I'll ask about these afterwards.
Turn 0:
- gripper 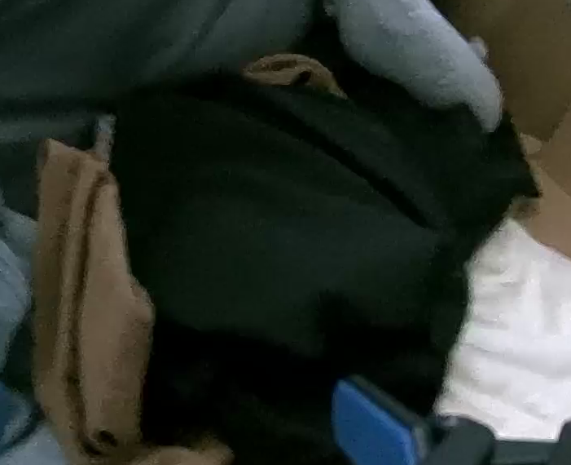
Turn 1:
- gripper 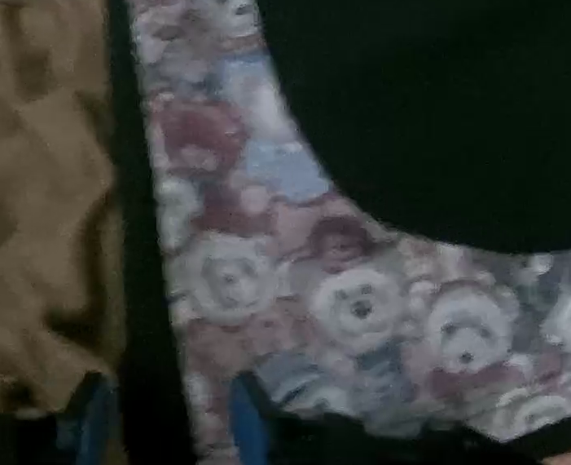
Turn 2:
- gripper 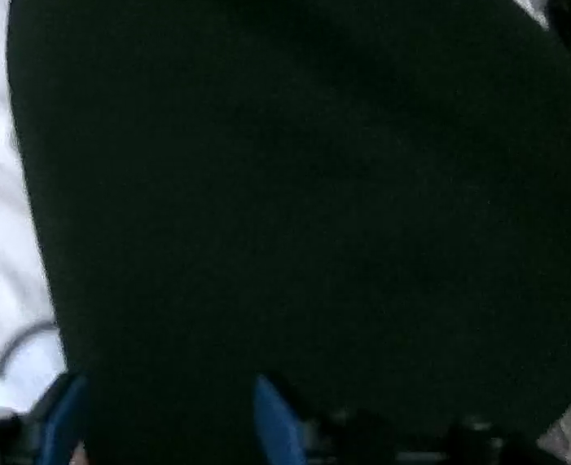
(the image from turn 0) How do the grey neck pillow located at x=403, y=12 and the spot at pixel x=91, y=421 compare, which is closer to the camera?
the spot at pixel x=91, y=421

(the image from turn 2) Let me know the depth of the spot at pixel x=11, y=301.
0.175 m

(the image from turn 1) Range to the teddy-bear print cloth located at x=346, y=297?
0.249 m

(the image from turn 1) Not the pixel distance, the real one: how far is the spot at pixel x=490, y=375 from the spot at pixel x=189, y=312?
0.133 m

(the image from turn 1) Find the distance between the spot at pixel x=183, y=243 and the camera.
0.232 m

